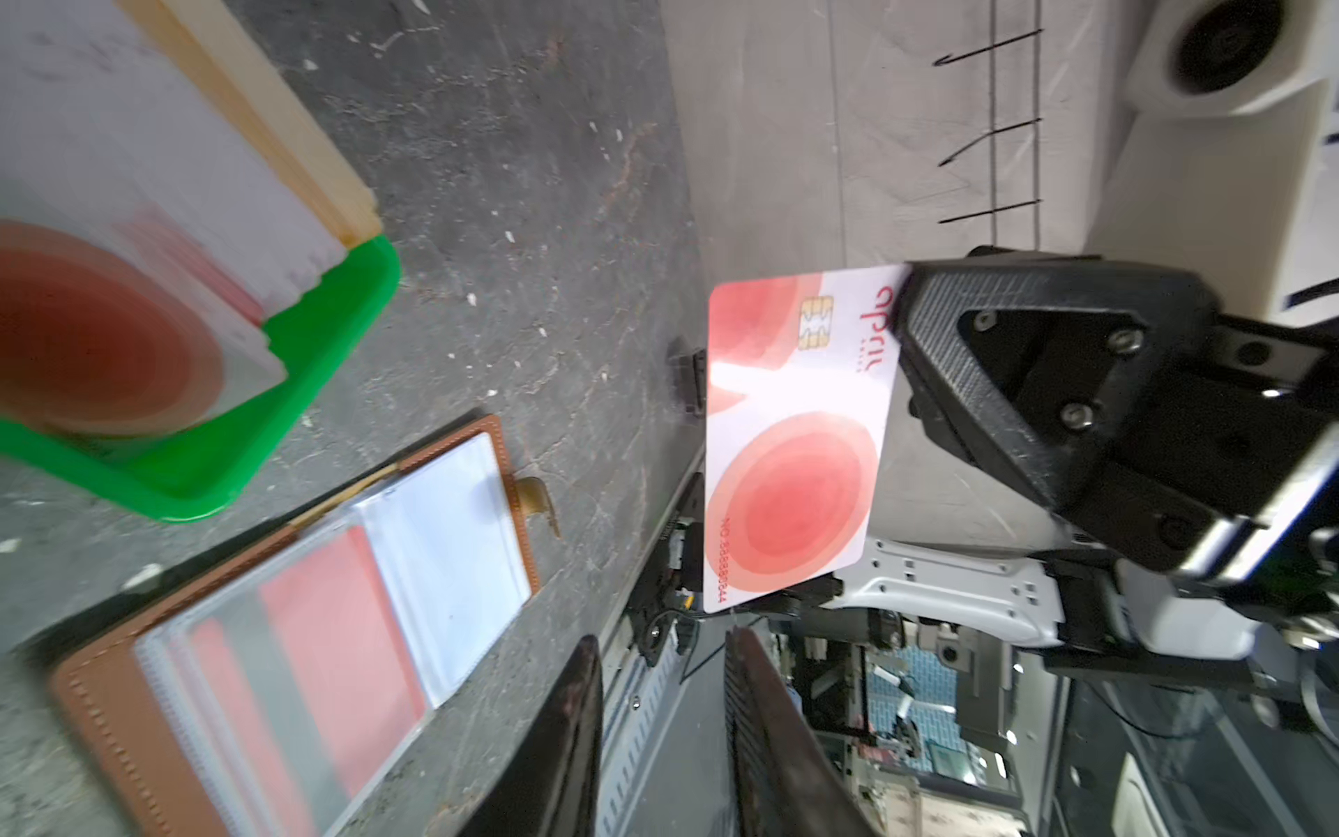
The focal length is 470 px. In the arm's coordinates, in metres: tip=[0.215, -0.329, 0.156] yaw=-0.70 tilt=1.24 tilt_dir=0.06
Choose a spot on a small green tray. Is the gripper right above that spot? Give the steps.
Small green tray: at (174, 478)
Spot straight below the gripper: (270, 614)
Offset right in the image ~ -0.040 m
Offset up in the image ~ 0.037 m
Image right, in the arm's axes = (cos(yaw), sin(yaw)) = (cos(-0.70), sin(-0.70)) = (0.765, -0.644)
Image up, in the arm's axes = (-sin(yaw), cos(yaw)) = (0.644, 0.765)
Move = offset right * image right + offset up * image up = -0.040 * (0.765, -0.644) + 0.037 * (0.644, 0.765) = (-0.007, 0.054) m
Goal = tip + move = (0.215, -0.329) + (-0.007, 0.054) = (0.208, -0.275) m
Distance to move = sqrt((-0.007)**2 + 0.054**2) = 0.054 m
Lined up (within 0.02 m)? 0.054 >= 0.02, so no
